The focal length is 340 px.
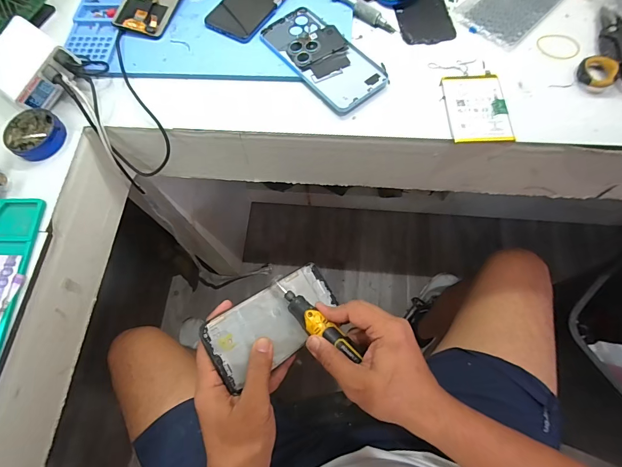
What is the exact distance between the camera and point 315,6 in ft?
1.503

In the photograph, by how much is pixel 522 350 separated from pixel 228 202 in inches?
29.42

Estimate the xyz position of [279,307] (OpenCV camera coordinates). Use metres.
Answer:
(-0.036, 0.082, 0.377)

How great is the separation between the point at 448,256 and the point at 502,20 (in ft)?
2.660

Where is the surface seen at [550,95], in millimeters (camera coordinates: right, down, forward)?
(276, -160, 403)

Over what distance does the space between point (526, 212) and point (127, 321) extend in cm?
136.9

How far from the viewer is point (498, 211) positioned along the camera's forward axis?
3.801 ft

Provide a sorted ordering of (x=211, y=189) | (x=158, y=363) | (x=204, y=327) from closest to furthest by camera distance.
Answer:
1. (x=204, y=327)
2. (x=158, y=363)
3. (x=211, y=189)

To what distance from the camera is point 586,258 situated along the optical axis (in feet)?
3.857

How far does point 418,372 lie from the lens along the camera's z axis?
1.042 ft

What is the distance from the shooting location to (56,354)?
1.247 feet

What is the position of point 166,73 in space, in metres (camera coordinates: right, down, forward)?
(-0.185, -0.205, 0.425)

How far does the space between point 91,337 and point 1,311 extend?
83.0 cm

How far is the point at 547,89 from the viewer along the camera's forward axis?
1.338 feet

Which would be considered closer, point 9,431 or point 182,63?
point 9,431

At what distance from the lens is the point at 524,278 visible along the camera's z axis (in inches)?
21.88

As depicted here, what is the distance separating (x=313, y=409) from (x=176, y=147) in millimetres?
456

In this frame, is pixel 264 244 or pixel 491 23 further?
pixel 264 244

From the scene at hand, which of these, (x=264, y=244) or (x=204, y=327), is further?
(x=264, y=244)

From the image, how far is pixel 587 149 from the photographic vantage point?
38.7 centimetres

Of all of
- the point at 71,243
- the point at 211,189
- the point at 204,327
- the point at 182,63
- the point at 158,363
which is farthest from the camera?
the point at 211,189

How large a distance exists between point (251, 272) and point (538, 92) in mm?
890

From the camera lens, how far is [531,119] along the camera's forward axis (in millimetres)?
389
